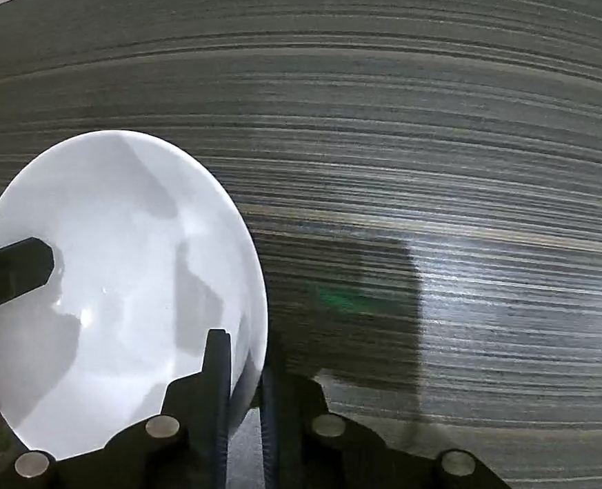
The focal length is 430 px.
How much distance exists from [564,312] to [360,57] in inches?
5.11

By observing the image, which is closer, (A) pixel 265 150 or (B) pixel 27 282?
(B) pixel 27 282

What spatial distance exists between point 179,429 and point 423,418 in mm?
100

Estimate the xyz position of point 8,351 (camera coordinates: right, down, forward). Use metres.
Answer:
(-0.101, 0.039, 0.121)

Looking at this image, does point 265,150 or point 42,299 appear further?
point 265,150

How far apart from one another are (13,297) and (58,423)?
0.155 feet

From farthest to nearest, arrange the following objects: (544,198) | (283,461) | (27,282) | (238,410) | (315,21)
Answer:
(315,21) > (544,198) > (27,282) > (238,410) > (283,461)

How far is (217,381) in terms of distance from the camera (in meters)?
0.093

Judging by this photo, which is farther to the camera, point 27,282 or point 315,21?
point 315,21

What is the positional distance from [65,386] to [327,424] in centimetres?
10.5

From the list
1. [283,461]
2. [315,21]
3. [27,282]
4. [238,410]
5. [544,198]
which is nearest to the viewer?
[283,461]

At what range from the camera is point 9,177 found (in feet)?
0.631

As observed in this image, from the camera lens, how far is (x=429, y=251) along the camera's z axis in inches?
5.93

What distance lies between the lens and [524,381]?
13.7cm

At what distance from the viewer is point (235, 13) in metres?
0.179

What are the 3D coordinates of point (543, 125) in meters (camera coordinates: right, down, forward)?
(0.100, -0.046, 0.148)

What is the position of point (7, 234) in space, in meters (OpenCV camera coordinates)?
(-0.098, -0.003, 0.119)

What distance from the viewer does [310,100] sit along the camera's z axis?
0.546ft

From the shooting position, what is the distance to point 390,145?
0.520 ft

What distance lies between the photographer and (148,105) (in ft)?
0.591

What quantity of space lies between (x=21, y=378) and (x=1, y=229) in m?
0.054

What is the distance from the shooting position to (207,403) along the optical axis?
86 millimetres

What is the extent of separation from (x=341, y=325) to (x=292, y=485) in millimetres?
88
